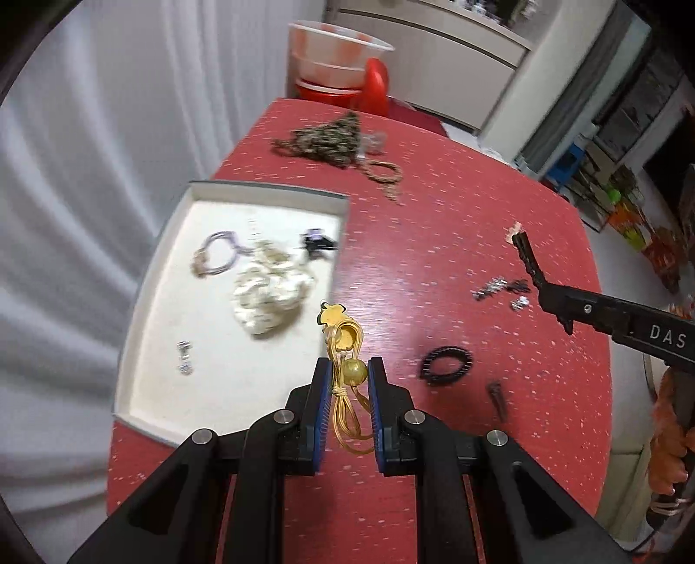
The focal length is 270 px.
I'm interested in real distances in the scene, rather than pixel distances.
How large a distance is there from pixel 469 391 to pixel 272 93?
1.043 m

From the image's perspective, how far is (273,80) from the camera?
2.254ft

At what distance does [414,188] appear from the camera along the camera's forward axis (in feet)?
1.197

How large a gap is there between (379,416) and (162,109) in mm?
549

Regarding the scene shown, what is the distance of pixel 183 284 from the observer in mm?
253

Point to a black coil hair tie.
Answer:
[447,364]

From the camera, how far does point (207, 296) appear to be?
0.253 metres

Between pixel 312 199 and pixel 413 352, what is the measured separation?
8.13 inches

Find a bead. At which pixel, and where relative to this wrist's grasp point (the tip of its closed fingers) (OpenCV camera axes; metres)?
[355, 372], offset (0.002, -0.001, -0.018)

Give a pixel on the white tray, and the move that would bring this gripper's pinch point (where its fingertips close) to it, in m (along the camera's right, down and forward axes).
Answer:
(153, 277), offset (-0.216, -0.054, 0.106)

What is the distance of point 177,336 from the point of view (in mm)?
231

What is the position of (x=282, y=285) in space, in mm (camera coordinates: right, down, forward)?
(-55, -8, 216)

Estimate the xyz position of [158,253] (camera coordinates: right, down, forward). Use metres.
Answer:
(-0.212, -0.046, 0.240)

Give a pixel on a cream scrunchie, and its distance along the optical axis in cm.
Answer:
[270,290], 21.4 cm

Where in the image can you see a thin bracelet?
[215, 260]

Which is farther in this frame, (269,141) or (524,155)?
(524,155)

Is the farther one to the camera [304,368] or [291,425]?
[304,368]

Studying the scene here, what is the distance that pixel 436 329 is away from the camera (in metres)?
0.285

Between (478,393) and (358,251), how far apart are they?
8.44 inches

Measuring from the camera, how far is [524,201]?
41.8 cm

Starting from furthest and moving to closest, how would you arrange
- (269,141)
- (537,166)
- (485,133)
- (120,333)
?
(485,133) > (537,166) > (120,333) > (269,141)

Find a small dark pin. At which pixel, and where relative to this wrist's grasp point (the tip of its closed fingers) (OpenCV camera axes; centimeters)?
(498, 396), offset (17.3, 8.3, 13.2)

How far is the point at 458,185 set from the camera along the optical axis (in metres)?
0.391
